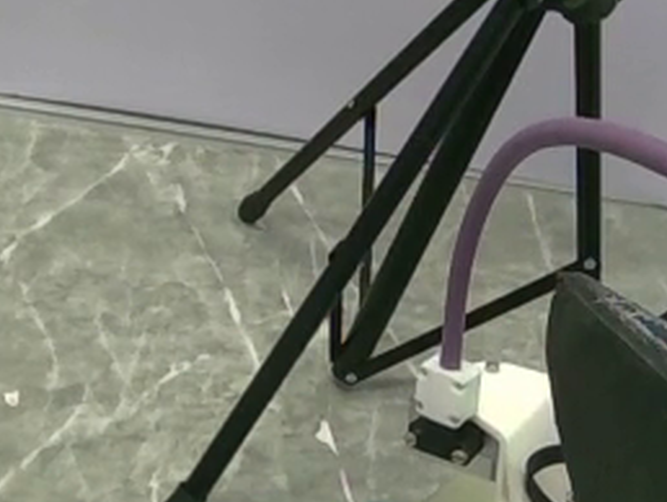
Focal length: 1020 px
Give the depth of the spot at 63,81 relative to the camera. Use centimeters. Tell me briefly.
It's roughly 75.4 cm from the lens.
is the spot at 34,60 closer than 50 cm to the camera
no
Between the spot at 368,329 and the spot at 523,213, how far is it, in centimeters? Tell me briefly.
32.5 cm or so.
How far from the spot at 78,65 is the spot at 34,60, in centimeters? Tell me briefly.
About 3.3 cm apart.
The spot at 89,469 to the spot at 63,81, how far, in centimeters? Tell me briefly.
They're about 34.8 cm apart.
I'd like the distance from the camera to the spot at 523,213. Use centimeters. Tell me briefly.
Its depth is about 88.0 cm.
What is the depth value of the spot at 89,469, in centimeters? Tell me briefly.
It's about 51.4 cm away.
